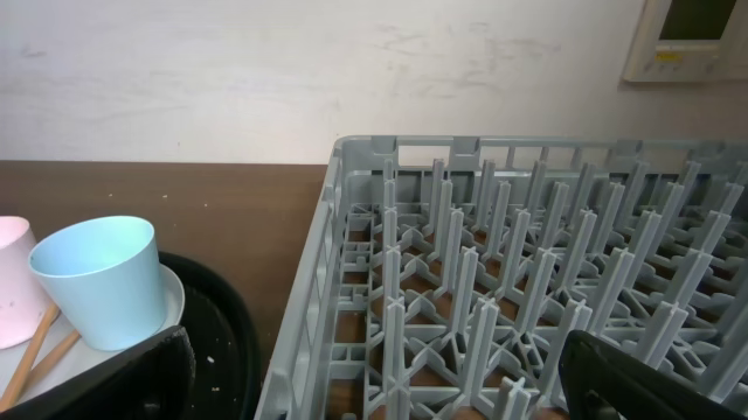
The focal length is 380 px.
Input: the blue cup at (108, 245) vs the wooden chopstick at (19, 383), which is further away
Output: The blue cup
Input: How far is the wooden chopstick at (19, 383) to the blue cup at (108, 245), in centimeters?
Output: 10.4cm
